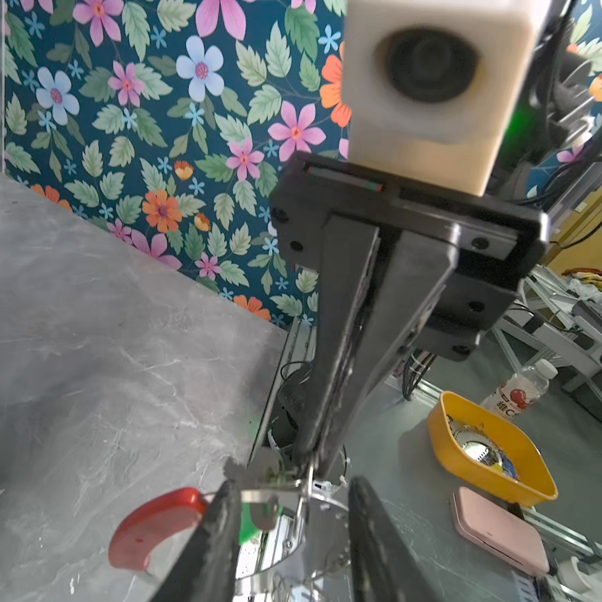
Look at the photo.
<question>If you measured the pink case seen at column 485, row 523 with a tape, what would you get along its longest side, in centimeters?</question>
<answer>approximately 17.1 cm</answer>
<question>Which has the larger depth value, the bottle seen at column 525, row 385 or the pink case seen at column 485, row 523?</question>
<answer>the bottle</answer>
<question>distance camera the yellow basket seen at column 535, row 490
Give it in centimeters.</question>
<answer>approximately 60.6 cm</answer>
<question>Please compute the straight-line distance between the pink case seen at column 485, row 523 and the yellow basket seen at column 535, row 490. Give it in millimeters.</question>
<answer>approximately 138 mm</answer>
